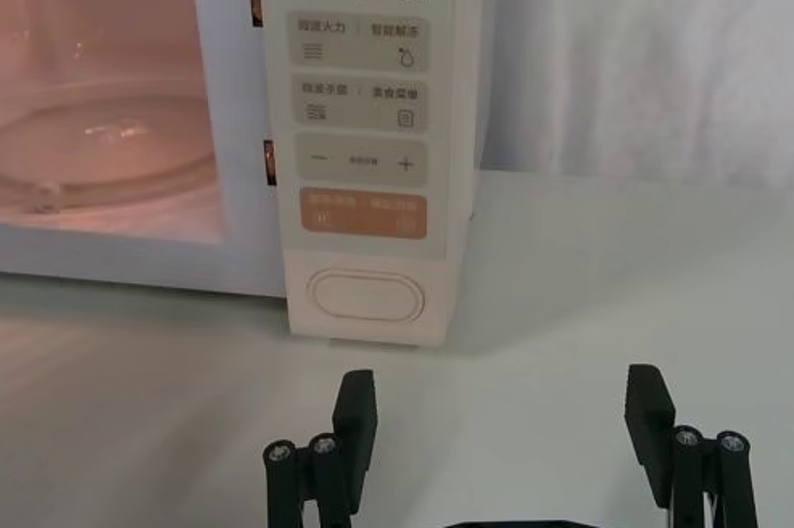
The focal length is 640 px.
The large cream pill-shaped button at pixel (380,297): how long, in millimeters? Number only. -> 58
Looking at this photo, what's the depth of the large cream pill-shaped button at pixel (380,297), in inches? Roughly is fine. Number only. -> 12
